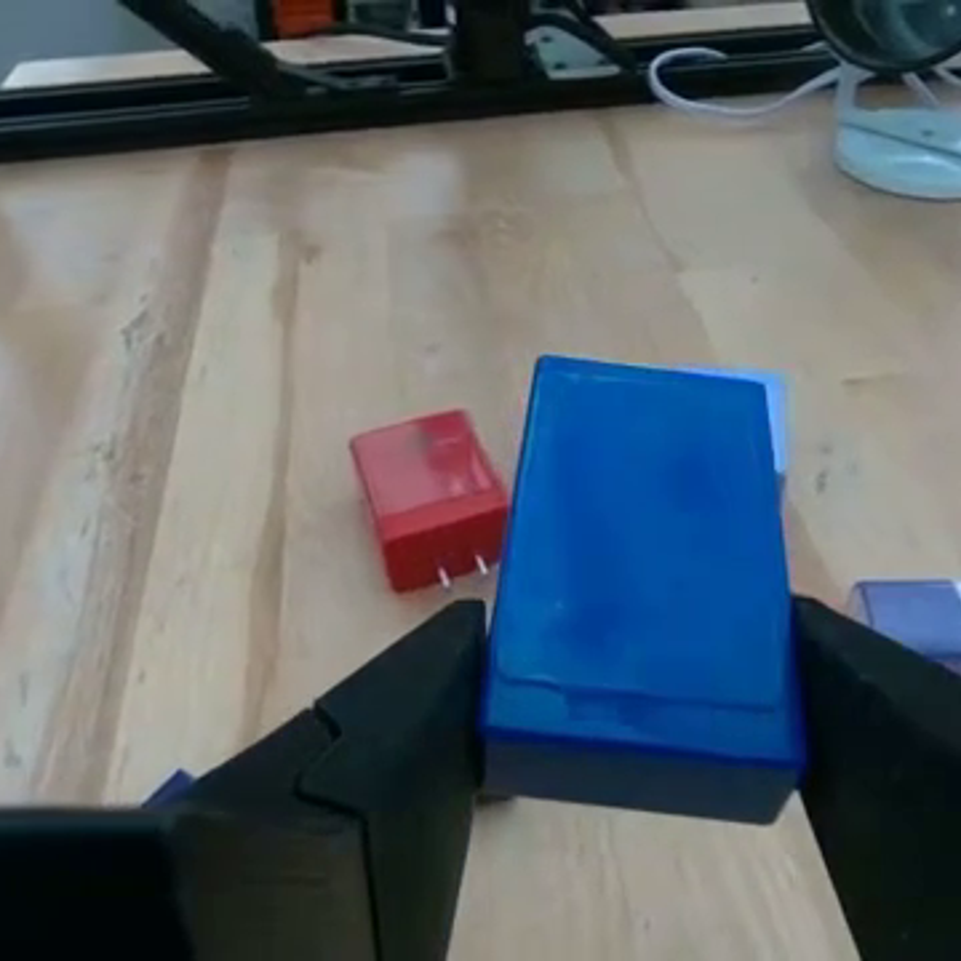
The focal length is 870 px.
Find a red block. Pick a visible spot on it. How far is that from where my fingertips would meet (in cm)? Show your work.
Where the fingertips would meet: pixel (627, 628), depth ≈ 10.9 cm
Red block: pixel (428, 495), depth ≈ 28.5 cm
Forward = object depth − fingertip depth = 28.5 − 10.9 = 17.6 cm
Right of the fingertips ≈ -4.9 cm
Down from the fingertips ≈ -1.4 cm
Straight-line distance = √(forward² + right² + down²) = √(17.6² + (-4.9)² + (-1.4)²) = 18.3 cm
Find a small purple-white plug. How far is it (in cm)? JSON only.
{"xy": [927, 620], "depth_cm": 24.3}
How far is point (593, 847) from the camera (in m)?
0.23
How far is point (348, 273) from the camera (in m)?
0.43
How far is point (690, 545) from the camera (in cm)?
10.0
